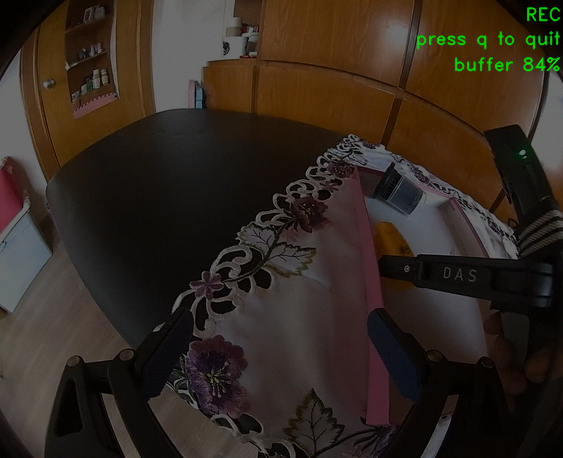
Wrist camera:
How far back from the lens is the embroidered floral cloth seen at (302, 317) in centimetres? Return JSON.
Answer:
{"estimate_cm": 15.9}
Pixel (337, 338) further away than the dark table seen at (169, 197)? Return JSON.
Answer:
{"estimate": false}
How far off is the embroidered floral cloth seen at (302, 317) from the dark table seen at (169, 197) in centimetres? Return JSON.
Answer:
{"estimate_cm": 22.1}
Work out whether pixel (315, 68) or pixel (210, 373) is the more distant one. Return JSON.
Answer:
{"estimate": "pixel (315, 68)"}
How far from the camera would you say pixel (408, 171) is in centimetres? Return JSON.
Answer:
{"estimate_cm": 36.6}
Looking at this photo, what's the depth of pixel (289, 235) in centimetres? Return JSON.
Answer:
{"estimate_cm": 21.9}
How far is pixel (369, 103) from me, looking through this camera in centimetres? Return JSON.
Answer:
{"estimate_cm": 41.2}
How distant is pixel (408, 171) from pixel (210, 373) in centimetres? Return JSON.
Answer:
{"estimate_cm": 46.2}
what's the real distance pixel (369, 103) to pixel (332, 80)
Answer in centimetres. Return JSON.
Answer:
{"estimate_cm": 11.1}
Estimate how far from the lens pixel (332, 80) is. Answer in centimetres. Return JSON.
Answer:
{"estimate_cm": 41.3}
